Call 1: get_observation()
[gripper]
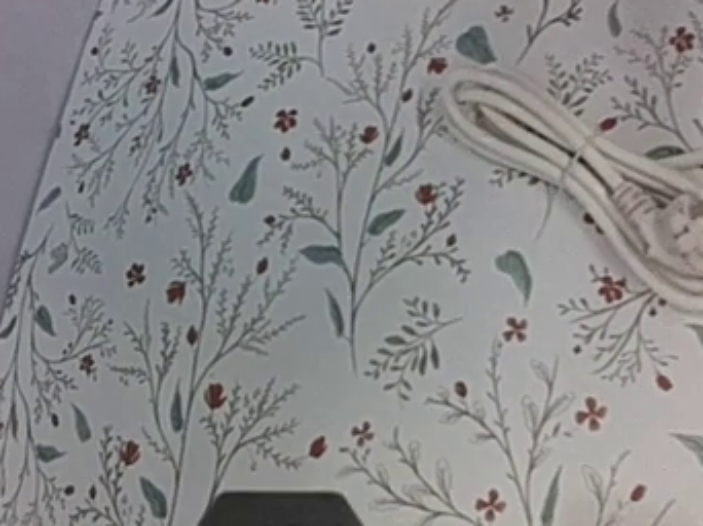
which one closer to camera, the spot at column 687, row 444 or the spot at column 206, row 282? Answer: the spot at column 687, row 444
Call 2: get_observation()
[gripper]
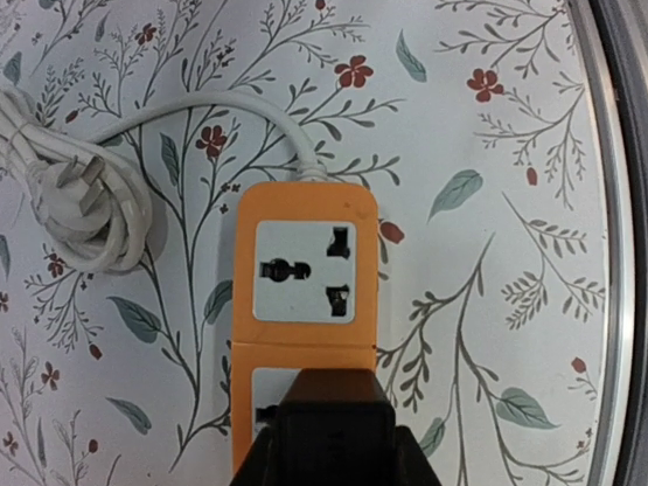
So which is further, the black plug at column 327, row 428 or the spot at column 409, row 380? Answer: the spot at column 409, row 380
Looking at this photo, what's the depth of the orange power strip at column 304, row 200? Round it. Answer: 13cm
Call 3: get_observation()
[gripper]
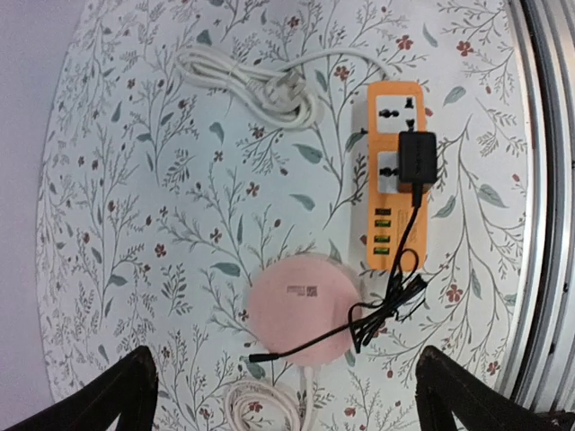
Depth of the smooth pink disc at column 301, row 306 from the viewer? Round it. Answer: 25cm
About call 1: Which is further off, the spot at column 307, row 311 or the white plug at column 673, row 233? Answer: the spot at column 307, row 311
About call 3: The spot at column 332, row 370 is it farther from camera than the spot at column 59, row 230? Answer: nope
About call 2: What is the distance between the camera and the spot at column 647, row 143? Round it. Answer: 16cm
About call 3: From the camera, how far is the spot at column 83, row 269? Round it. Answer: 38cm
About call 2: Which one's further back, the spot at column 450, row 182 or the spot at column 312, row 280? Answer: the spot at column 450, row 182
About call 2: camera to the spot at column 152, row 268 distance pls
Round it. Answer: 17cm
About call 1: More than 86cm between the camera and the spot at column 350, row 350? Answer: nope
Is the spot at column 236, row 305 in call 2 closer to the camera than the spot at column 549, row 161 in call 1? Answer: yep
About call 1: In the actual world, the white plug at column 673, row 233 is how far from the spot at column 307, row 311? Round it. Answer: 20cm
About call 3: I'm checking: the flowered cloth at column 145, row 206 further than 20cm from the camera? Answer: yep
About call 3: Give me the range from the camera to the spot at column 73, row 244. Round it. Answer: 39cm
